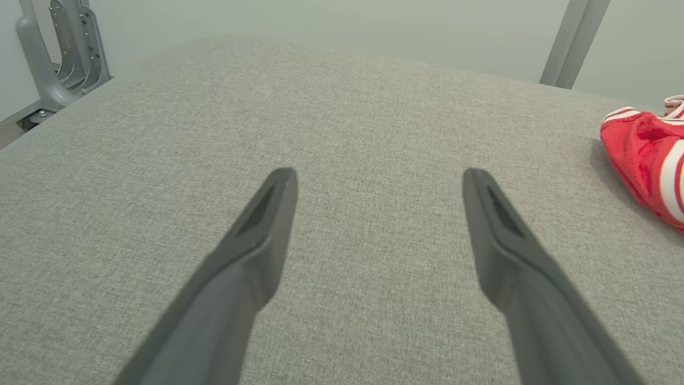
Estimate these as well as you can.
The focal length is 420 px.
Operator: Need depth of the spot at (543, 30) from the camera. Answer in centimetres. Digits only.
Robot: 64.5
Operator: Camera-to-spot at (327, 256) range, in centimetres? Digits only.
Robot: 23.9
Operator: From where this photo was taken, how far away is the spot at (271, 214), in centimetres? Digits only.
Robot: 9.3
